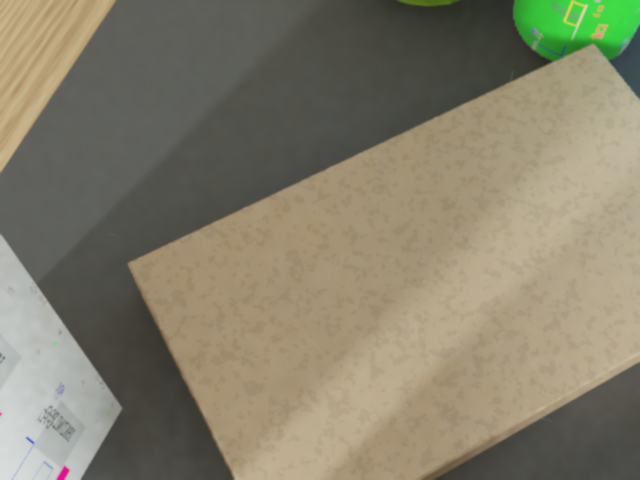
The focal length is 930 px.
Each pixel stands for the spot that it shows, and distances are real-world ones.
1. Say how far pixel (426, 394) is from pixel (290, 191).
~9.0 centimetres
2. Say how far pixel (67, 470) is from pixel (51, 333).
~8.1 centimetres
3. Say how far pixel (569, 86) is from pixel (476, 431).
~14.4 centimetres
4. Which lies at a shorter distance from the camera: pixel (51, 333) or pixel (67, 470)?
pixel (51, 333)
